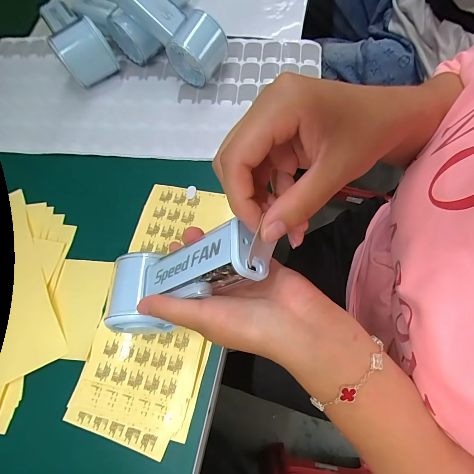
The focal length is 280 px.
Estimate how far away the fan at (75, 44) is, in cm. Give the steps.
Edges: (48, 2), (103, 80)
Physical size ≈ 12.6 cm
Size in pixels = √((103 − 48)² + (80 − 2)²) = 95 px
Depth = focal length × physical size ÷ size in pixels = 280 × 12.6 ÷ 95 = 37.1 cm
